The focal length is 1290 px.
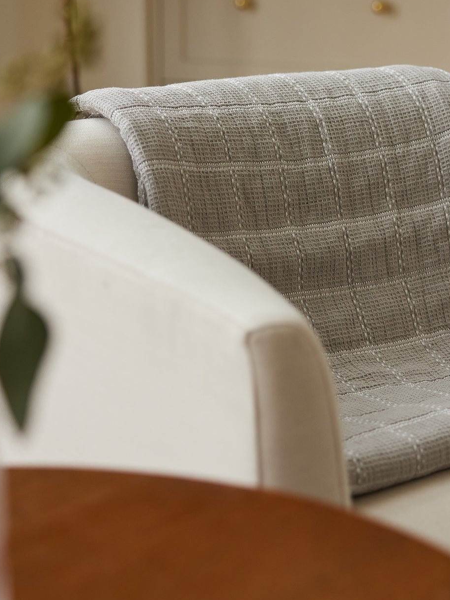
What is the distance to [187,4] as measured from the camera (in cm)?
291

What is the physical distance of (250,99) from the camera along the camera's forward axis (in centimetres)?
153

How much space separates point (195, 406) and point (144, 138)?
457mm

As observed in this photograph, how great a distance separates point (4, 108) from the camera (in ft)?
9.57

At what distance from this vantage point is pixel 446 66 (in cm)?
282

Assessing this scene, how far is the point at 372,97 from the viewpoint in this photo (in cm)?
159

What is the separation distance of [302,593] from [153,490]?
163mm

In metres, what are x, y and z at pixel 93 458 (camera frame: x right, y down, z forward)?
(-0.12, 0.15, 1.23)

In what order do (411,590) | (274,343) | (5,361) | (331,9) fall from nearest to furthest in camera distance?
(5,361) < (411,590) < (274,343) < (331,9)

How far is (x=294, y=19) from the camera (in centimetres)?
288

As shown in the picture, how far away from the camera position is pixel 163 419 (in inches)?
43.4

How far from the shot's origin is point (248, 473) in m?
1.01

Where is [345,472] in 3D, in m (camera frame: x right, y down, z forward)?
(0.10, 0.14, 1.03)

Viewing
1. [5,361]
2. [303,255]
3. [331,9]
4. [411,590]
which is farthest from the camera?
[331,9]

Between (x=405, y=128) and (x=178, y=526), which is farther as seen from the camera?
(x=405, y=128)

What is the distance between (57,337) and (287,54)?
5.96ft

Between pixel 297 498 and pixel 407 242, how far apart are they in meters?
0.75

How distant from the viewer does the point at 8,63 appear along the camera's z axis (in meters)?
0.60

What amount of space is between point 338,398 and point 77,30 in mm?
837

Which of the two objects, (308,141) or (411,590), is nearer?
(411,590)

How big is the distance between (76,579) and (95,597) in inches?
1.0

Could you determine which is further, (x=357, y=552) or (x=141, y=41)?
(x=141, y=41)

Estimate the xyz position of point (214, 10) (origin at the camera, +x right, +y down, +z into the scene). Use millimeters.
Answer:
(-23, -648, 2891)
